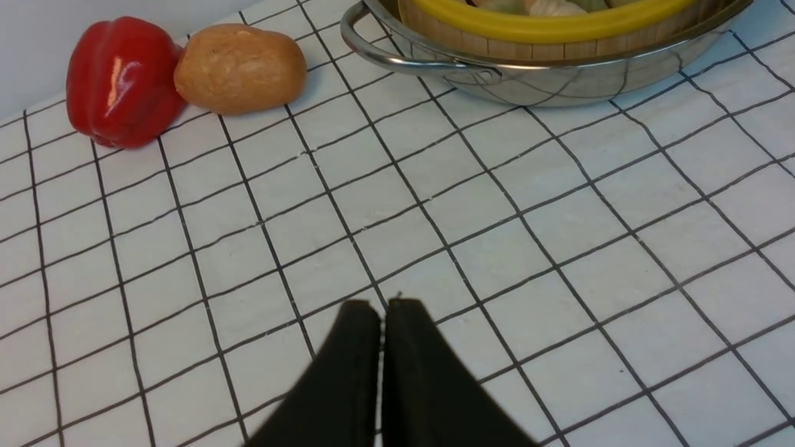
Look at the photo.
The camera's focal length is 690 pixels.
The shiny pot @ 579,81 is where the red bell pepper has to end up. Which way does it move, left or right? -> right
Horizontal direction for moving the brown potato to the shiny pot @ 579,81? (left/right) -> right
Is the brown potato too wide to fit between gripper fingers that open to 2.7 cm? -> Yes.
